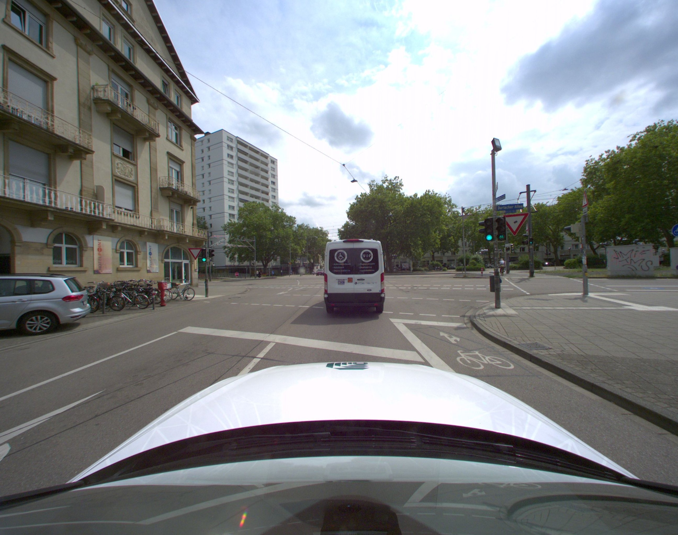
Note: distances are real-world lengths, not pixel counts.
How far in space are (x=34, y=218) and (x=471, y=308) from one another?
19711mm

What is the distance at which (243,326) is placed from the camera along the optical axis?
7.07 metres

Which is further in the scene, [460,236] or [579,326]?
[460,236]

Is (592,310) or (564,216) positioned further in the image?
(564,216)

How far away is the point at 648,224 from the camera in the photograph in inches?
1358

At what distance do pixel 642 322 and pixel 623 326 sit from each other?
2.79 feet

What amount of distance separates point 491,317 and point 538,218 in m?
73.0

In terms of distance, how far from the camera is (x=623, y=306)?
7.83m

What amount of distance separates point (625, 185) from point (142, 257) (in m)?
57.7

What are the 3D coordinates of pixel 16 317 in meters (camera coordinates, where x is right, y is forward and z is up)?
(-8.73, 6.77, -1.35)

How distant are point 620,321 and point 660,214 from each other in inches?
1852

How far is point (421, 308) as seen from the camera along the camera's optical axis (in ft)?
30.7

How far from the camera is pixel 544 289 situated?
13519mm

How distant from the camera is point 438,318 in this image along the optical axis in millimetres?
7645

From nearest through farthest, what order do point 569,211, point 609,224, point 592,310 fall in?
point 592,310
point 609,224
point 569,211

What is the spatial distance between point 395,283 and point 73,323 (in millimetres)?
18508

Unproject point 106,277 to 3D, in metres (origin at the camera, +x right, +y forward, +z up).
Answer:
(-14.36, 15.34, -0.69)

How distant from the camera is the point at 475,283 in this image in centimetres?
1783

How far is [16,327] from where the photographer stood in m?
6.81

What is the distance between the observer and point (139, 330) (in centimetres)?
728

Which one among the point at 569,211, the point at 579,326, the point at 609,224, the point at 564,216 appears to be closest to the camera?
the point at 579,326

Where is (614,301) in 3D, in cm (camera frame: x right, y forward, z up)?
(946, 886, -121)

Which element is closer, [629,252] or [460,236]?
[629,252]
